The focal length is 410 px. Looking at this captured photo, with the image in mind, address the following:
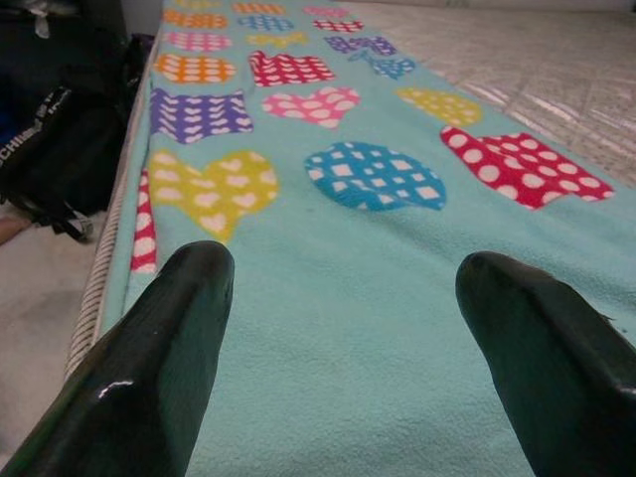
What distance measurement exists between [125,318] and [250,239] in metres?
0.224

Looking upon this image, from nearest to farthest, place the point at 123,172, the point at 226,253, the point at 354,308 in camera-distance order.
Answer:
the point at 226,253, the point at 354,308, the point at 123,172

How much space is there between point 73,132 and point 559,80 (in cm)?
103.9

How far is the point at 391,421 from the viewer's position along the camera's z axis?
0.635 ft

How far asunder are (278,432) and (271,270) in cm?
10.7

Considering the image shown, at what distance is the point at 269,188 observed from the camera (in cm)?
34.7

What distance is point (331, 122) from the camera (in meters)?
0.474

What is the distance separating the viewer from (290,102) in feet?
1.708

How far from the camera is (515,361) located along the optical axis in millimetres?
77

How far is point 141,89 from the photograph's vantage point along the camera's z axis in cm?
53.2

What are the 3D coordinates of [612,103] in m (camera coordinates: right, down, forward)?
(0.477, -0.212, 0.652)

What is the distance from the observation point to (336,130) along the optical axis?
17.91 inches

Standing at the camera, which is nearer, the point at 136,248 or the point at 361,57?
the point at 136,248

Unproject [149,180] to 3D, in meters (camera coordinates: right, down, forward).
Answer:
(-0.142, -0.045, 0.336)

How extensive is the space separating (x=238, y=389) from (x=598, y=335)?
0.169 m

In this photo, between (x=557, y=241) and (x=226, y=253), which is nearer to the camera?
(x=226, y=253)

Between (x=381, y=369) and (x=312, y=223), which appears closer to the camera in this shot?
(x=381, y=369)

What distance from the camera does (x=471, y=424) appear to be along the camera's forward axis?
198 mm

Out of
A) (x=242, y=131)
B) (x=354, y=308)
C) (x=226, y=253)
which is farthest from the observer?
(x=242, y=131)

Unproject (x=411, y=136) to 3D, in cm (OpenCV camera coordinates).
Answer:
(10.5, -11.1, 45.6)

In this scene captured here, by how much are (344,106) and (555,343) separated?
0.485m

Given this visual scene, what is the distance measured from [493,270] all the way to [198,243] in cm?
6.8

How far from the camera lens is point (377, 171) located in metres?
0.388
